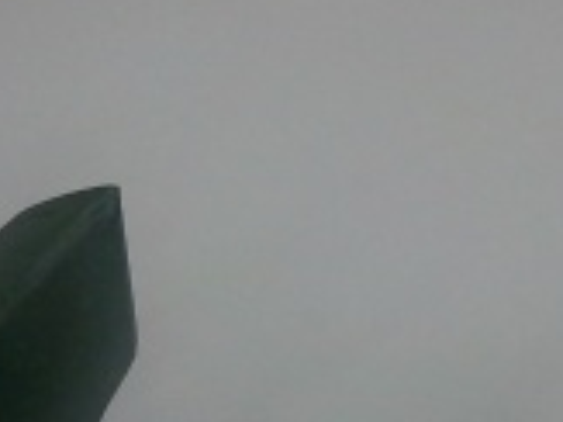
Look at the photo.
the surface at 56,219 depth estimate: 9.5 cm
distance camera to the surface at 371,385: 19.8 cm
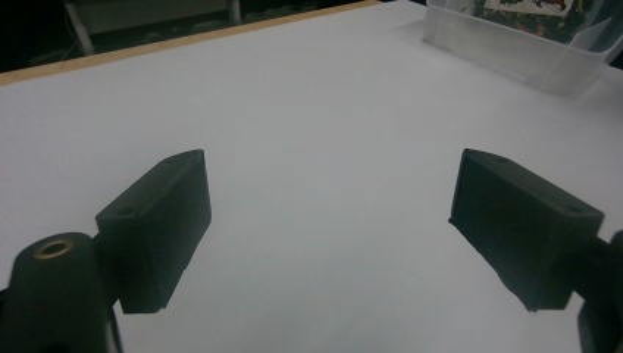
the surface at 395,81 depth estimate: 37.8 cm
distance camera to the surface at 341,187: 24.3 cm
